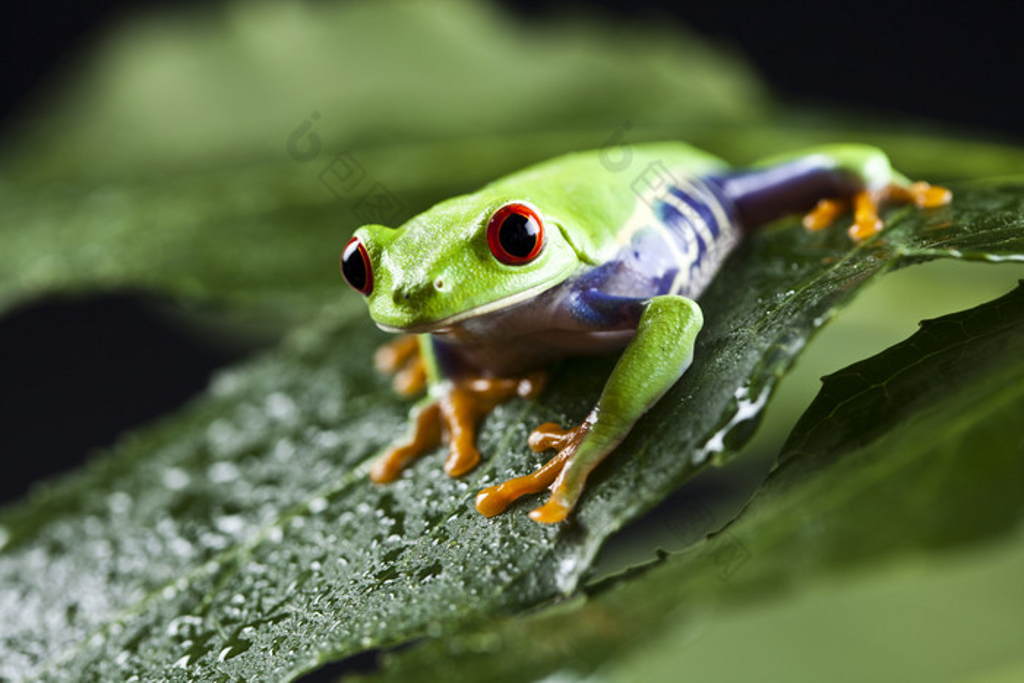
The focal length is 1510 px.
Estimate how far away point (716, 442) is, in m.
0.101
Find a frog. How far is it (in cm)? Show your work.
Location: (581, 291)
Opposite edges: (397, 379), (875, 146)
Size in the image = √((875 − 397)² + (379 − 146)²) = 532 px
True size ≈ 4.3 cm
Depth = focal length × true size ÷ size in the image = 1510 × 4.3 ÷ 532 = 12.2 cm
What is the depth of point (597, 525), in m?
0.102
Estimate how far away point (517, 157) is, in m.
0.174
